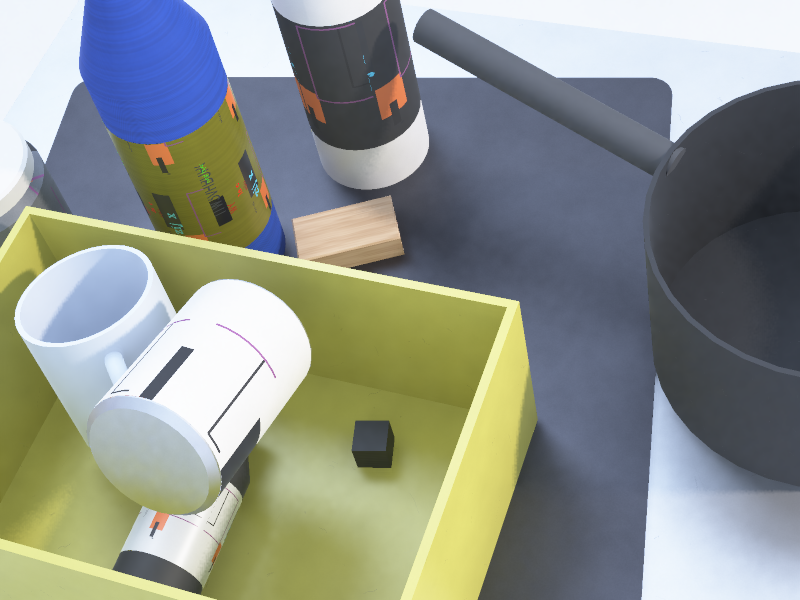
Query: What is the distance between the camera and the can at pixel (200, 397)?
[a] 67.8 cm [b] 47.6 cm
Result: [a] 67.8 cm
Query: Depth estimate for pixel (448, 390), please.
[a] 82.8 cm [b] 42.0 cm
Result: [a] 82.8 cm
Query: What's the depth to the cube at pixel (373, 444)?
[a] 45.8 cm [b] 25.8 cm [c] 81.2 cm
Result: [c] 81.2 cm
